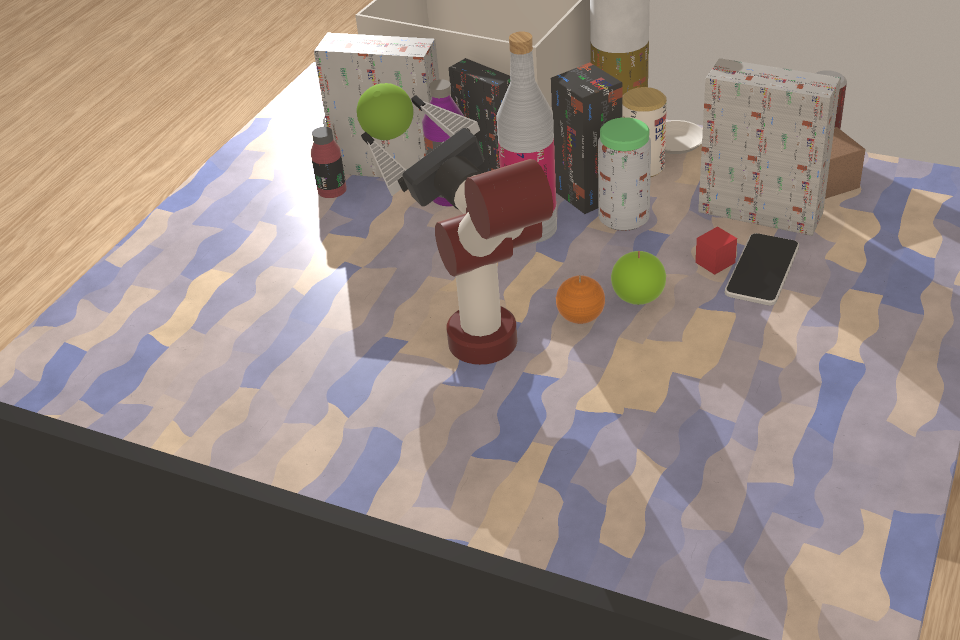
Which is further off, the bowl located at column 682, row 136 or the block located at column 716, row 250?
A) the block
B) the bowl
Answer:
B
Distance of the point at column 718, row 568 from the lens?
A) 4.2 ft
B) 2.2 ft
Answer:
A
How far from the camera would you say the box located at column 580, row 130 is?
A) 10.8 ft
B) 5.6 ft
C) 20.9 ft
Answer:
B
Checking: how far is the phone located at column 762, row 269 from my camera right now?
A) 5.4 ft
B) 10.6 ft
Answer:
A
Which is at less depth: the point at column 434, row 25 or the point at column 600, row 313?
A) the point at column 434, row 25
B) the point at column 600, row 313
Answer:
B
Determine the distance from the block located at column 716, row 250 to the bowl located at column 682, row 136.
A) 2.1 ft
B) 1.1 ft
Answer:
B
